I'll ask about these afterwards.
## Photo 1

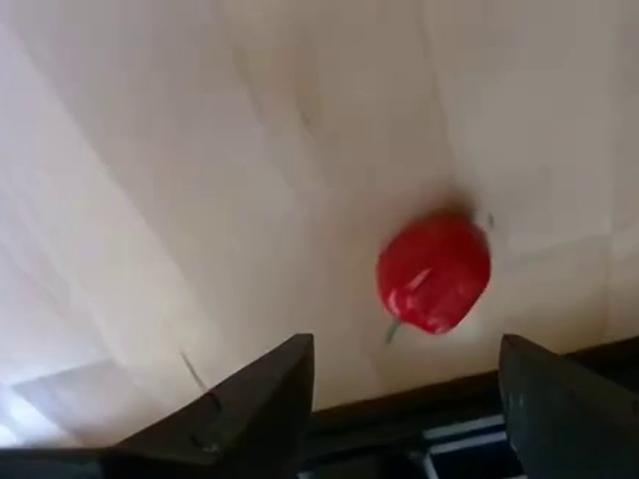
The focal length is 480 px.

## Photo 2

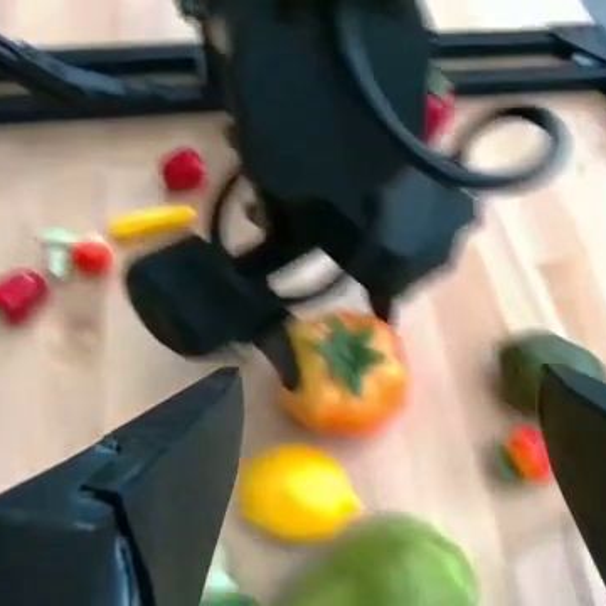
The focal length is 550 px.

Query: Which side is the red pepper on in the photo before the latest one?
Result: right
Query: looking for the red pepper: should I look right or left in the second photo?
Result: left
